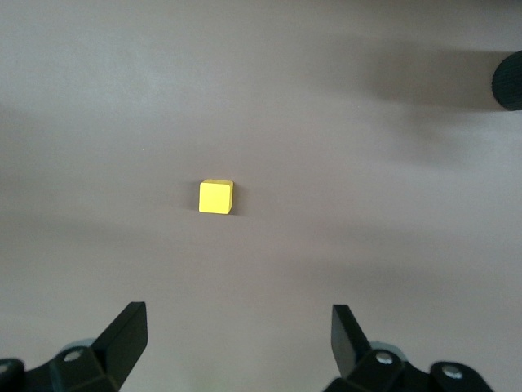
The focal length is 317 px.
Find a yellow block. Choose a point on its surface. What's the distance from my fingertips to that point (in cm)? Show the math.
Where the fingertips would meet: pixel (242, 312), depth: about 16.4 cm
Yellow block: pixel (217, 196), depth: about 51.3 cm
Ahead = object depth - fingertip depth = 51.3 - 16.4 = 34.9 cm
Right of the fingertips: about -6.3 cm
Down from the fingertips: about -6.0 cm
Distance = sqrt(ahead^2 + right^2 + down^2) = sqrt(34.9^2 + (-6.3)^2 + (-6.0)^2) = 36.0 cm
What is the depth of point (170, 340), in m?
0.62
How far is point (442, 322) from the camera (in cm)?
60.6
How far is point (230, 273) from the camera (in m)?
0.59
